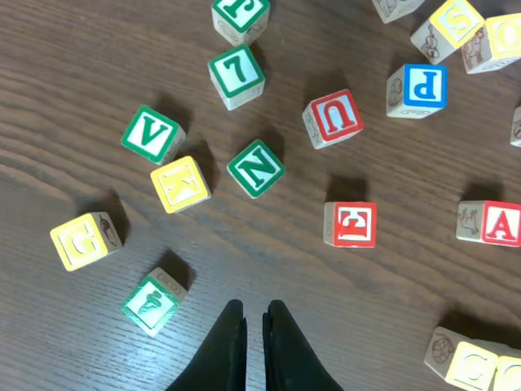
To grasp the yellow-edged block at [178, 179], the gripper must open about 0.031 meters.
